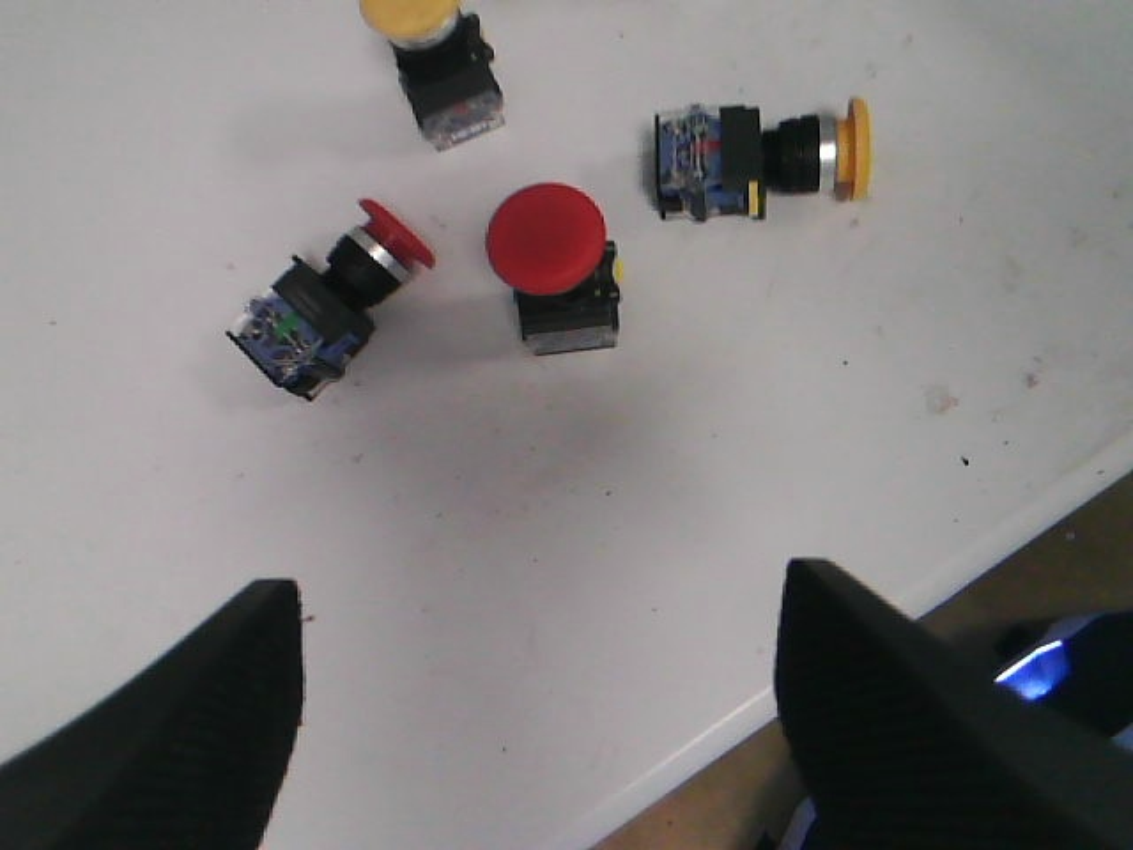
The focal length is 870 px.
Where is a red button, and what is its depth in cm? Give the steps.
Position in the image: (549, 229)
Opposite edges: (504, 280), (587, 197)
Size in pixels = √((587 − 504)² + (280 − 197)²) = 117 px
Physical size ≈ 3.7 cm
Distance = focal length × physical size ÷ size in pixels = 870 × 3.7 ÷ 117 = 27.5 cm
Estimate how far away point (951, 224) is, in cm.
33.0
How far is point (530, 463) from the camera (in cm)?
32.7
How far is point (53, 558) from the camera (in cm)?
34.2
